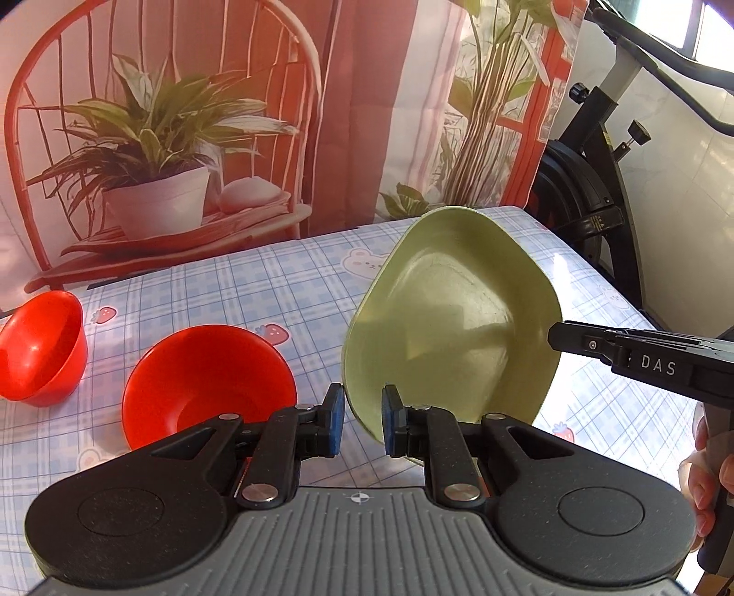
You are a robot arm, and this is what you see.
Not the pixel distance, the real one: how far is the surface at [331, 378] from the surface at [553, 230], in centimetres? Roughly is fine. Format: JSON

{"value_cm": 72}

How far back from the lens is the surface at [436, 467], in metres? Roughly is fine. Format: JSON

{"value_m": 0.07}

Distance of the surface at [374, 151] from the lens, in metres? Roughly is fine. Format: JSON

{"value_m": 0.48}

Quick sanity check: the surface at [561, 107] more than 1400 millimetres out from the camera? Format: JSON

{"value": false}

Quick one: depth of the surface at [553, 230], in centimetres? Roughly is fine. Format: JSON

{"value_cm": 73}

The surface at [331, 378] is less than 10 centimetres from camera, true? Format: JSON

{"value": false}

